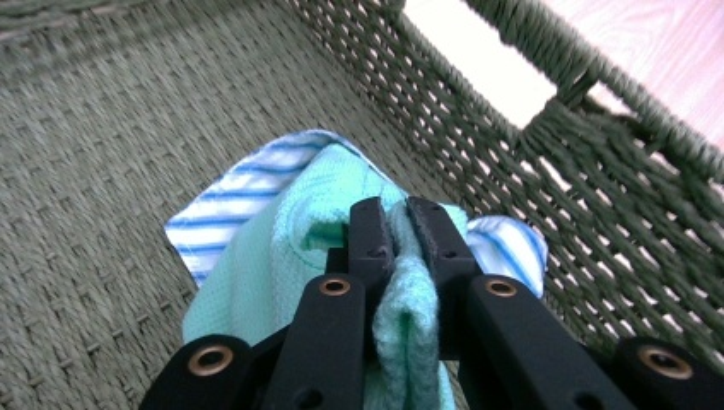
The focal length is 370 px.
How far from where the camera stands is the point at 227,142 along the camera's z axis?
0.21 metres

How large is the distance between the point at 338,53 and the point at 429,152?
0.09 metres

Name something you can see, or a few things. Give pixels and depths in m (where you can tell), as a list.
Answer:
- blue-striped cloth [226,205]: 0.191 m
- mint green cloth [256,282]

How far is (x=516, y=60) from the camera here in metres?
0.29

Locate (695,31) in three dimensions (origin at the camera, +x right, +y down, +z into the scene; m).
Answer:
(0.316, -0.164, 0.349)

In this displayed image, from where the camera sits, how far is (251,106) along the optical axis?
0.23 m

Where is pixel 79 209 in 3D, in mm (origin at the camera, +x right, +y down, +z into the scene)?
(-142, 2, 185)

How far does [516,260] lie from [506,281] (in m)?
0.09

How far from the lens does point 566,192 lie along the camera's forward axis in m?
0.16

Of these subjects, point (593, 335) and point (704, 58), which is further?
point (704, 58)

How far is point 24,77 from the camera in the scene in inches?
8.25

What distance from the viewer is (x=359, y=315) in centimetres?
6.5

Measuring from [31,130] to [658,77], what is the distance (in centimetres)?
44.7

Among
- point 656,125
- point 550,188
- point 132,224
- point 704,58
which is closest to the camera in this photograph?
point 656,125

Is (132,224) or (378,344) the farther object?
(132,224)

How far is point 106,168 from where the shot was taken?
0.643ft

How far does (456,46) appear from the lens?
11.17 inches
